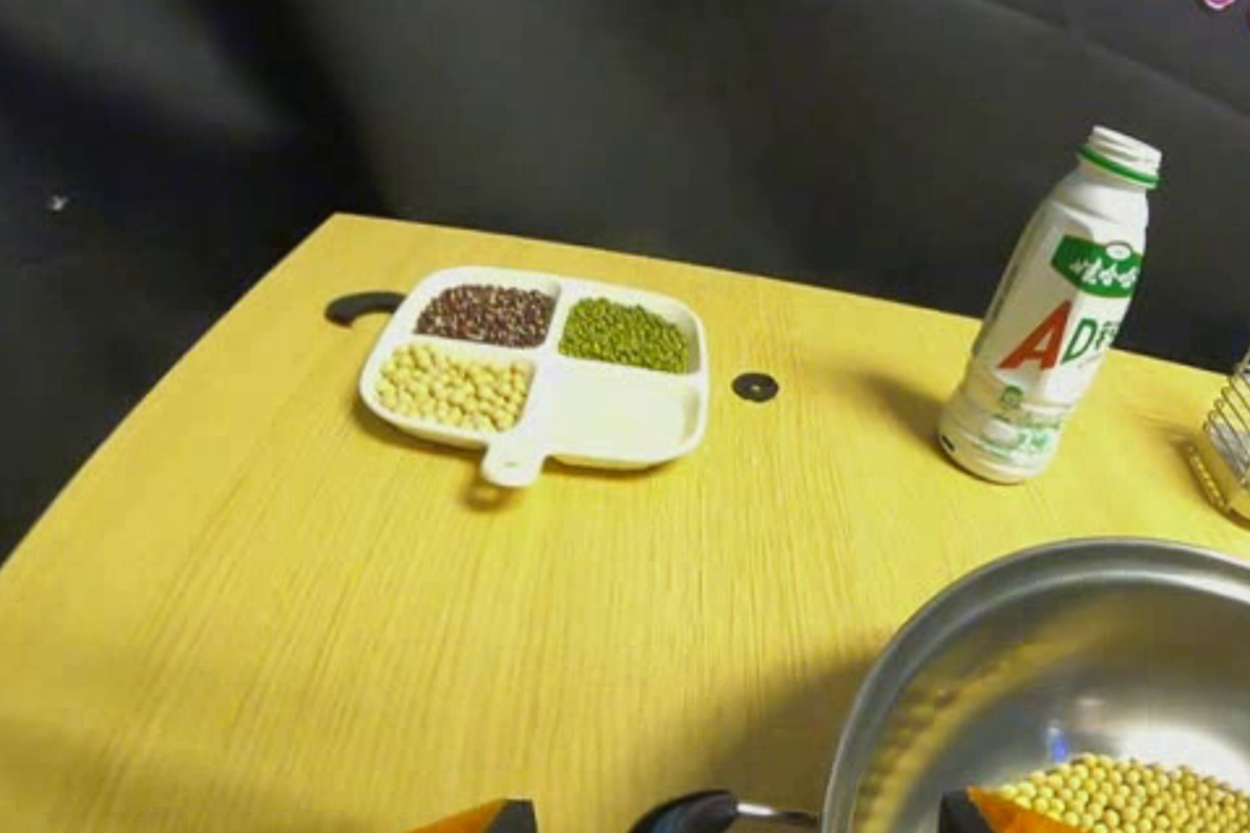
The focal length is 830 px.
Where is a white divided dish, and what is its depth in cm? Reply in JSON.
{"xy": [609, 411], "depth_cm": 37.4}
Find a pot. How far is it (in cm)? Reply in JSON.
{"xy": [1107, 646], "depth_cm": 26.2}
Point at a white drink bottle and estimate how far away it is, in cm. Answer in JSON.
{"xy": [1084, 241], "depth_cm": 35.7}
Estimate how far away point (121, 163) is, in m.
0.460
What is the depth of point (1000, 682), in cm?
24.3
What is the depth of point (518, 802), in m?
0.141
